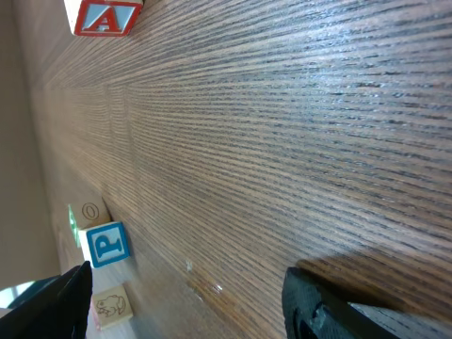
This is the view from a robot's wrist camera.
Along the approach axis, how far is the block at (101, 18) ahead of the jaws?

around 0.091 m

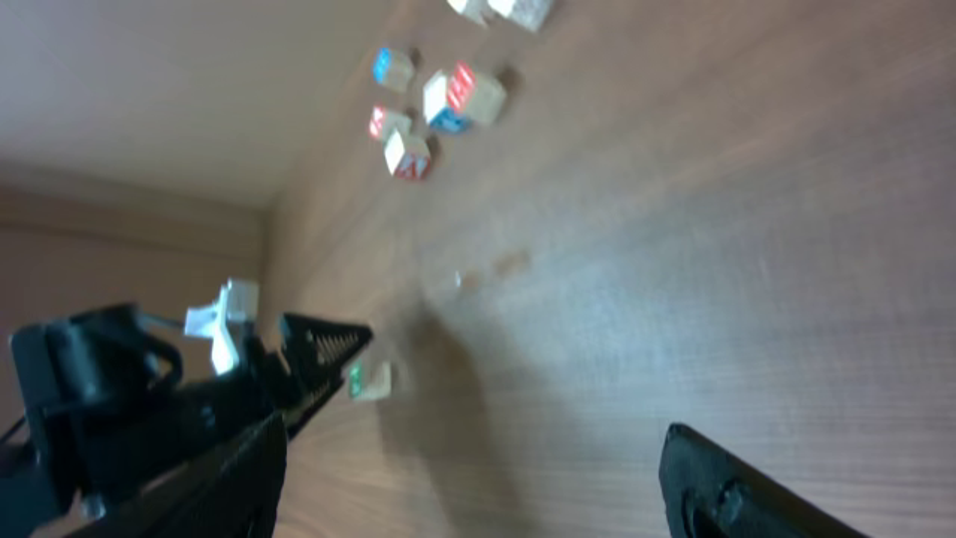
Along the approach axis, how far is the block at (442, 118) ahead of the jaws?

around 0.337 m

